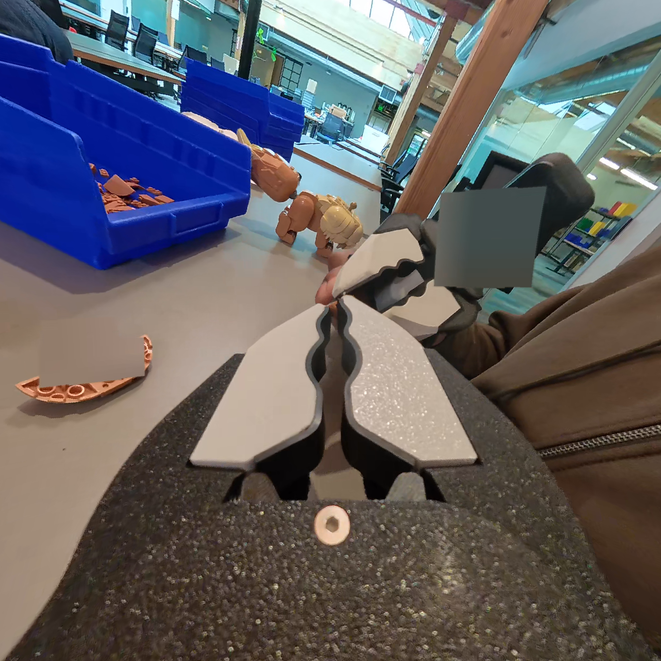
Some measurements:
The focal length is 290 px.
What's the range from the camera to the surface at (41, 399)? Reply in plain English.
Its depth is about 148 mm.
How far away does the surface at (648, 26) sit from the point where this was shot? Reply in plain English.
That's 2181 mm.
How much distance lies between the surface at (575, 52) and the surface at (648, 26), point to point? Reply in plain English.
1118 mm
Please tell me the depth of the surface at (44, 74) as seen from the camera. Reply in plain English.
Roughly 361 mm.
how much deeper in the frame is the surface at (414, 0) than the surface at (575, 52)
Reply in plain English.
My estimate is 1712 mm.
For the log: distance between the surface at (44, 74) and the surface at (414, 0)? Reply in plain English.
About 7059 mm, straight-line.
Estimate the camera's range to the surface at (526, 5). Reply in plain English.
The surface at (526, 5) sits about 1184 mm away.
